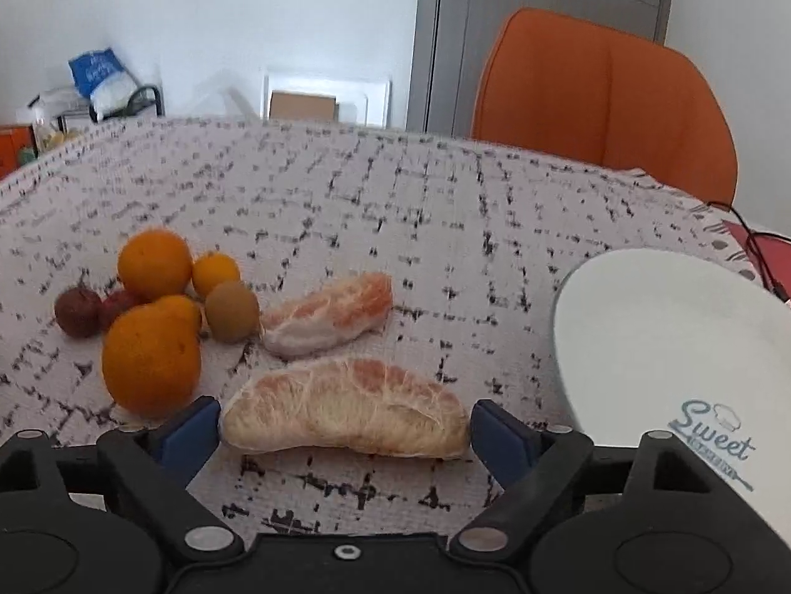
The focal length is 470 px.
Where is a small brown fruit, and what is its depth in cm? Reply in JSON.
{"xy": [231, 304], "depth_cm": 20.1}
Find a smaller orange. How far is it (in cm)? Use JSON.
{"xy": [214, 270], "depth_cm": 21.8}
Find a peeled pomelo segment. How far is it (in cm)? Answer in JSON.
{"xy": [363, 405], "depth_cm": 13.6}
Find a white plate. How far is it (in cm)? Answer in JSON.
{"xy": [663, 341], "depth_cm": 20.2}
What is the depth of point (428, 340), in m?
0.213
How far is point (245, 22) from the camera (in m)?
1.483
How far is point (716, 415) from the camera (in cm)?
16.8
